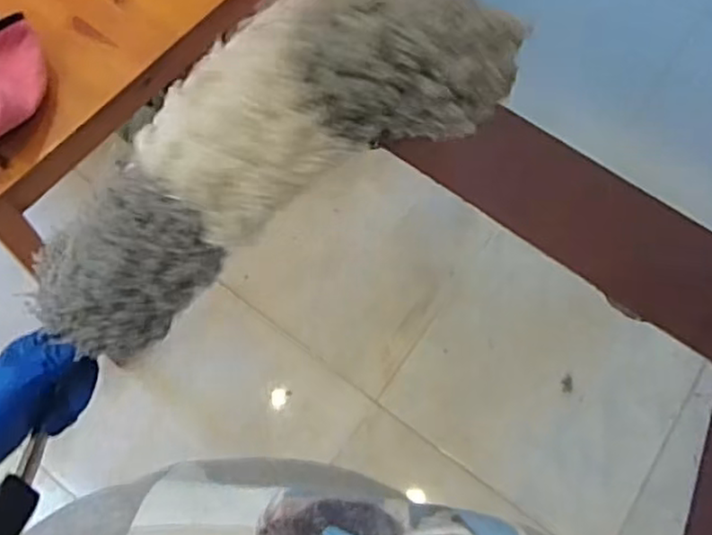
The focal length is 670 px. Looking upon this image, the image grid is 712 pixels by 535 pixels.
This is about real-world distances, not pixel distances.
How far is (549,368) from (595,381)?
0.086 m

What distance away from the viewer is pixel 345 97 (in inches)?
16.37

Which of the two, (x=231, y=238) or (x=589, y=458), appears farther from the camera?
(x=589, y=458)

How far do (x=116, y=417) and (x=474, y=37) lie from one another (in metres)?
1.145

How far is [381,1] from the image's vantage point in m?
0.401

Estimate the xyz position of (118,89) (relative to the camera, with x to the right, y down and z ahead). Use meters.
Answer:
(-0.282, -0.212, 0.766)

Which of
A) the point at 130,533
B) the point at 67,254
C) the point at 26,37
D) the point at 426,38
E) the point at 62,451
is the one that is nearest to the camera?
the point at 130,533

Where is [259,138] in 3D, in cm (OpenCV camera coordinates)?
(-6.0, -8.1, 41.2)

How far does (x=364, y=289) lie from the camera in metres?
1.409

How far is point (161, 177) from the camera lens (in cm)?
41.7

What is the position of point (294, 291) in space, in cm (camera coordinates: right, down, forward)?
(-12.8, 4.9, 139.0)

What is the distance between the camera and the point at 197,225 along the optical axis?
0.435 metres

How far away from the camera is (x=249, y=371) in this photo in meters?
1.354

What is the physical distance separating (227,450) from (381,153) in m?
0.732

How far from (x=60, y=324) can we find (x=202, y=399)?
0.904m

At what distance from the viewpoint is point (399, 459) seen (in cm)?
135.6

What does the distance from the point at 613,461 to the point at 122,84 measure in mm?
1108

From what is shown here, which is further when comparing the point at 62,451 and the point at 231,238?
the point at 62,451

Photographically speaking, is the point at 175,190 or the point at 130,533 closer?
the point at 130,533

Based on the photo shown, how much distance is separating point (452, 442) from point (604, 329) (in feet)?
1.260

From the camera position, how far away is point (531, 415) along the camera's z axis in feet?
4.570

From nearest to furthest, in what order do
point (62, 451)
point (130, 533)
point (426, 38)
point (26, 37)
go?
point (130, 533) → point (426, 38) → point (26, 37) → point (62, 451)

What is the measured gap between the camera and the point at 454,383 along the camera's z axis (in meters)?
1.415
